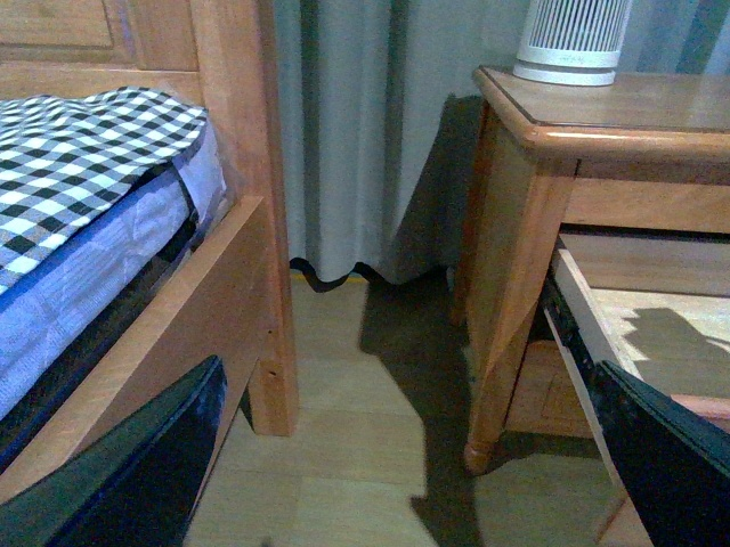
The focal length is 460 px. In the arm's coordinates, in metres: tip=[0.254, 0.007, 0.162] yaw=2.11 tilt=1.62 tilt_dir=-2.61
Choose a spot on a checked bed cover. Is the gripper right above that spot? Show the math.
Checked bed cover: pixel (90, 148)
Spot straight below the gripper: below the picture
Gap right in the picture ≈ -0.196 m
Gap up in the picture ≈ 0.240 m
Picture right, in the arm's axes = (cos(yaw), sin(yaw)) = (cos(2.11), sin(2.11)) = (-0.513, 0.858)
Picture up, in the arm's axes = (-sin(yaw), cos(yaw)) = (-0.858, -0.513)
Move = gap right * picture right + gap up * picture up = -0.196 * (-0.513, 0.858) + 0.240 * (-0.858, -0.513) = (-0.105, -0.291) m
Target = tip + move = (0.254, 0.007) + (-0.105, -0.291) = (0.149, -0.284) m
Distance to move = sqrt((-0.105)^2 + (-0.291)^2) = 0.309 m
Lined up (within 0.02 m)? 0.309 >= 0.02, so no
